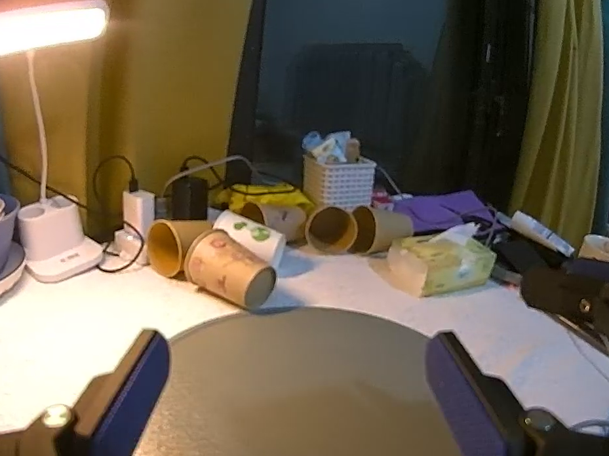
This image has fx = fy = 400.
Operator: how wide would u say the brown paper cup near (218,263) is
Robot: Roughly 6 centimeters.
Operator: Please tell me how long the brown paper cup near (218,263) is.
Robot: Roughly 10 centimeters at its longest.
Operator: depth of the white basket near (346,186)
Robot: 65 centimeters or so.
